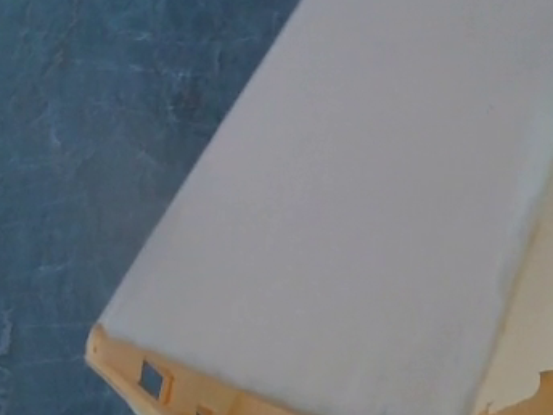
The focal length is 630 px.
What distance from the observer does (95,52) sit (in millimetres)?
216

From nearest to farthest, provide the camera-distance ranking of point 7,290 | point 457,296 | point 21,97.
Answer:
1. point 457,296
2. point 7,290
3. point 21,97

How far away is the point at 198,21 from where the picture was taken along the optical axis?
0.729ft

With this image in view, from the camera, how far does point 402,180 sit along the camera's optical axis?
0.06m

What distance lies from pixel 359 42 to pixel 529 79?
2.1cm

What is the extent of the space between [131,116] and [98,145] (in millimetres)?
14

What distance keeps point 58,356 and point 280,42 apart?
133 millimetres

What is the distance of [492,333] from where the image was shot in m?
0.05

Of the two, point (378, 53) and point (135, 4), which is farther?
point (135, 4)

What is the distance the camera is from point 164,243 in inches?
2.70

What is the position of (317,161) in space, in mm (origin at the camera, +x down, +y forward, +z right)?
(-5, 66, 4)

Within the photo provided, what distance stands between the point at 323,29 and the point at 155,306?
38mm

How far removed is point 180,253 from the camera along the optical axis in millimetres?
67

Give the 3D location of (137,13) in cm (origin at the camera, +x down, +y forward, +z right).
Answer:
(-6.4, 22.2, -4.6)

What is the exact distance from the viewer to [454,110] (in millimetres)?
62

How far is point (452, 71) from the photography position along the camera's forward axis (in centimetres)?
6.5

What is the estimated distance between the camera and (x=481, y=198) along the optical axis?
55 millimetres

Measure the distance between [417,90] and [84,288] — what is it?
144 mm

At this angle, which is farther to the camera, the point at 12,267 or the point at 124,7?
the point at 124,7

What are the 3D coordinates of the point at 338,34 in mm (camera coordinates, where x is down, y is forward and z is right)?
(-20, 76, 7)

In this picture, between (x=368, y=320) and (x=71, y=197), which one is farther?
(x=71, y=197)

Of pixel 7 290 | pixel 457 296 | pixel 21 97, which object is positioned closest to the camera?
pixel 457 296
